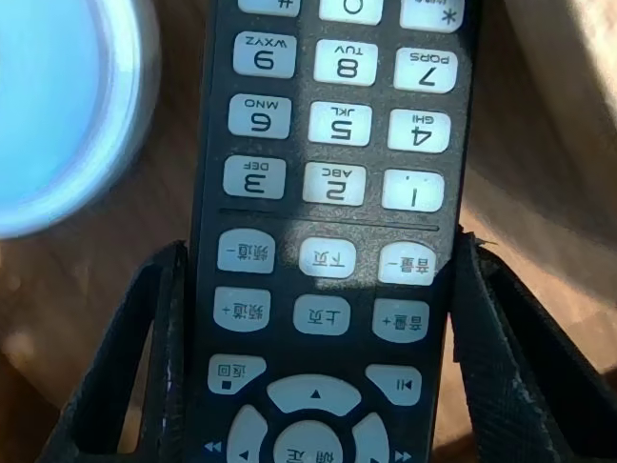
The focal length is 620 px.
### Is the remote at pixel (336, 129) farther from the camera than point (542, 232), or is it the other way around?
Point (542, 232).

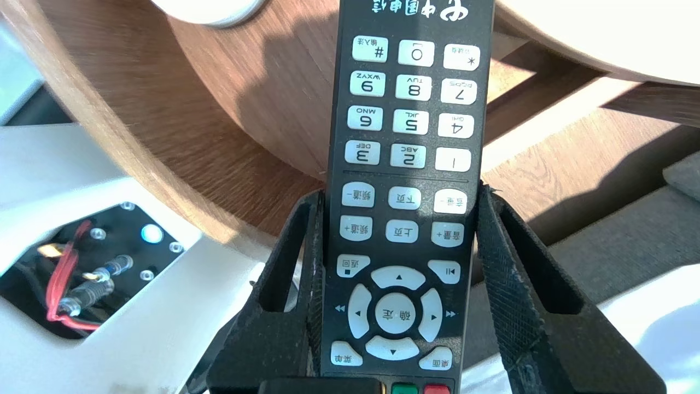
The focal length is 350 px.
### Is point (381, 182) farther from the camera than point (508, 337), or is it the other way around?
Point (381, 182).

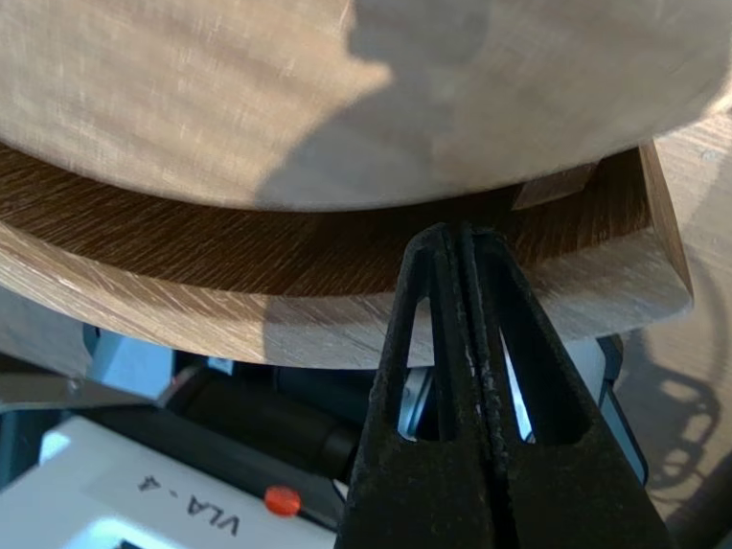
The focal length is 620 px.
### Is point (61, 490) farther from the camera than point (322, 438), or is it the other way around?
Point (322, 438).

